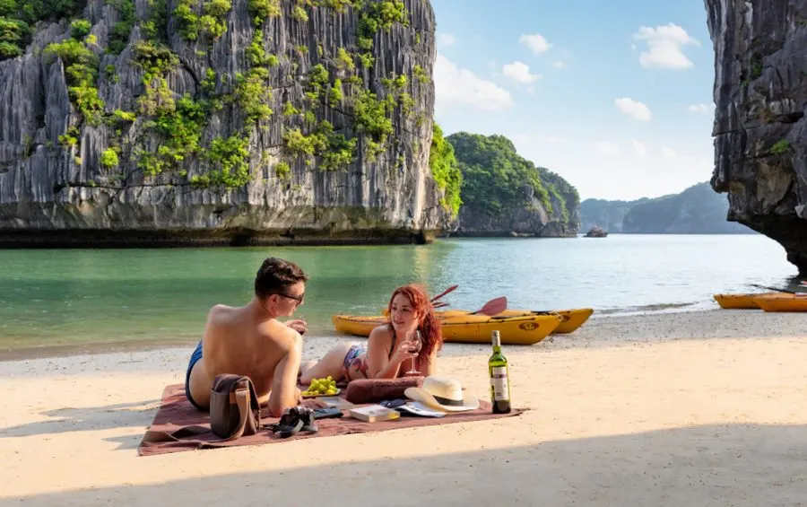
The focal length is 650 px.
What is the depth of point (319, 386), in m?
6.344
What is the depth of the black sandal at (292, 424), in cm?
484.0
